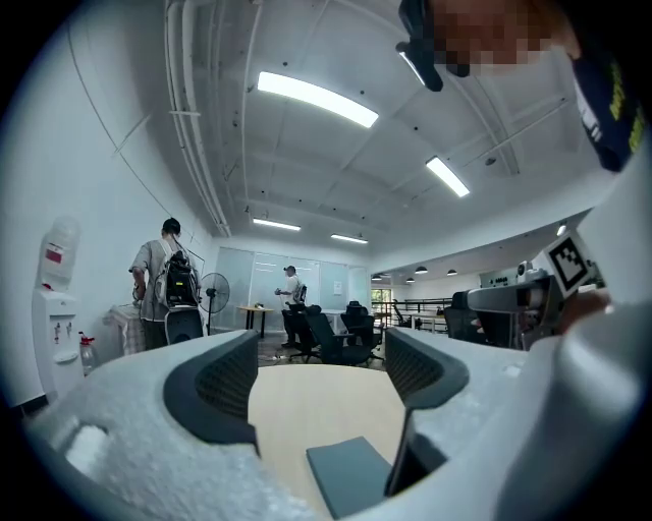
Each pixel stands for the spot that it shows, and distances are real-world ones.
Pixel 328,300 and pixel 427,287 sit about four hundred thirty-one centimetres from each other.
The direct distance between pixel 326,172 and pixel 385,222 works out to three hundred one centimetres.
The distance from the camera to pixel 326,172 comes out to two hundred eighty-nine centimetres.
In the comparison between pixel 322,231 and pixel 435,205, the closer to the camera is pixel 435,205.
Depth-wise, of pixel 343,129 and pixel 385,222, the nearer is pixel 343,129.
The depth at pixel 328,300 is four hundred ninety-two centimetres.
The camera sees pixel 427,287 at a depth of five hundred seventy-eight centimetres.
